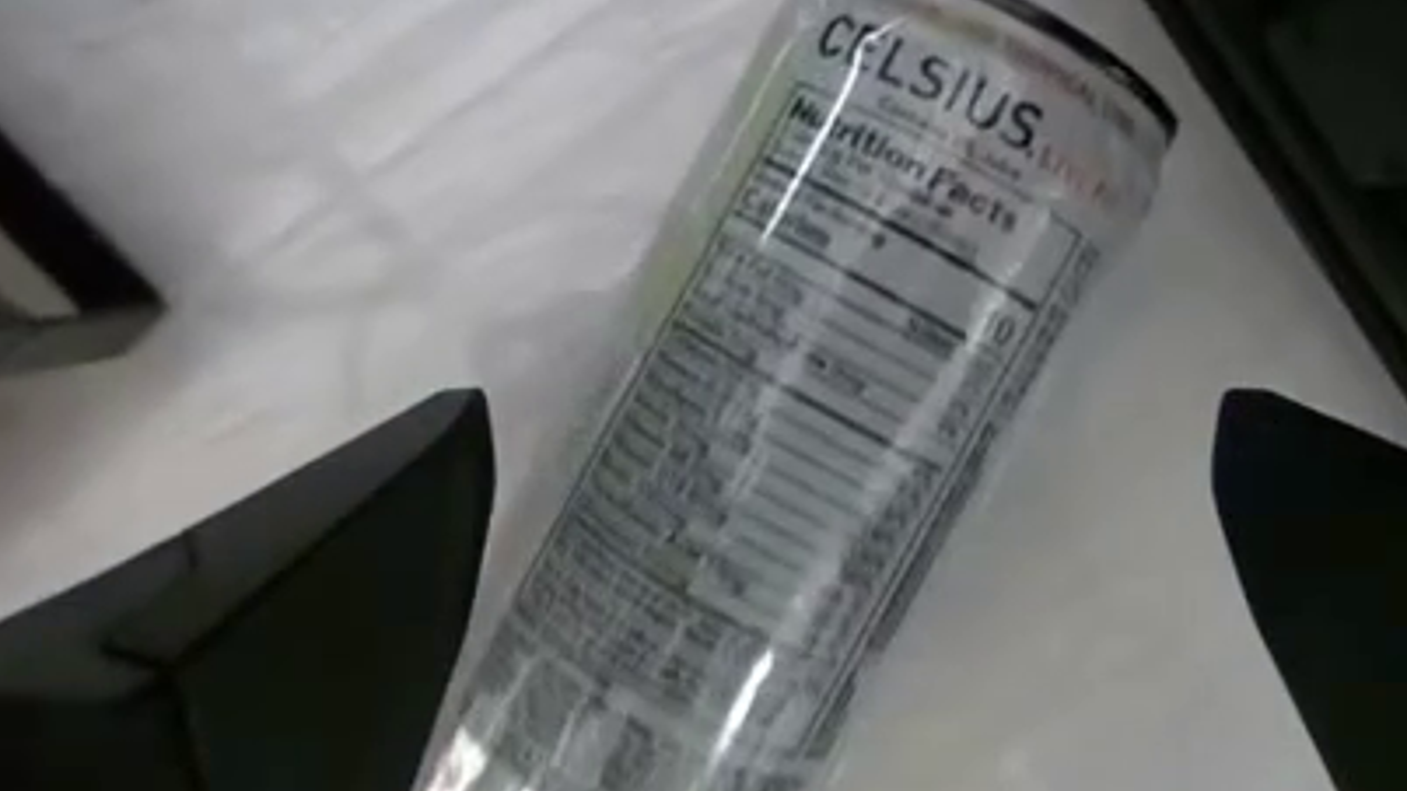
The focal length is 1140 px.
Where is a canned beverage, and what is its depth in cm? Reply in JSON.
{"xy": [922, 183], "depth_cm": 13.4}
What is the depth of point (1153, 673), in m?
0.186
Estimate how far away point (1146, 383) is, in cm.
18.4
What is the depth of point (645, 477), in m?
0.137
